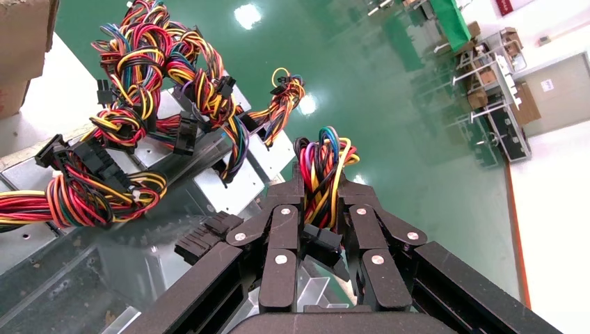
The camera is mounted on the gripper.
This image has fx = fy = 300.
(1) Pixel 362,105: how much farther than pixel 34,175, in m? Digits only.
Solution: 2.86
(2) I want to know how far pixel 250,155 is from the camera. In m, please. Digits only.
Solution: 0.40
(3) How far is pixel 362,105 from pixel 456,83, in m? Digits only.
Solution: 3.64
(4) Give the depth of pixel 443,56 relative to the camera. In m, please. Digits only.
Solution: 5.60
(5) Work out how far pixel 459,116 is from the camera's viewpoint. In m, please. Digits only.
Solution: 5.40
